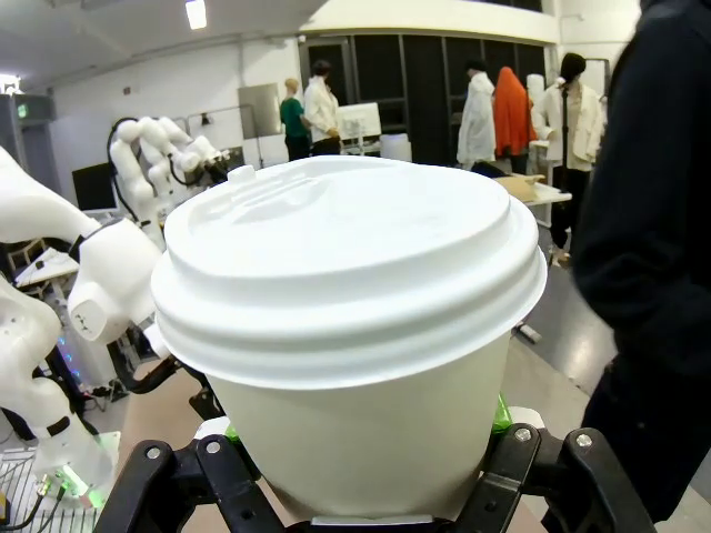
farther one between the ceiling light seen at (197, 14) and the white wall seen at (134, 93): white wall
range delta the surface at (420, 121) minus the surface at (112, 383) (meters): 4.27
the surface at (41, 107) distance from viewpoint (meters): 4.27
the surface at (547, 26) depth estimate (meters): 6.04
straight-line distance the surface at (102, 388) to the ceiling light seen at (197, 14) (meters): 3.86
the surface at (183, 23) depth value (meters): 3.86
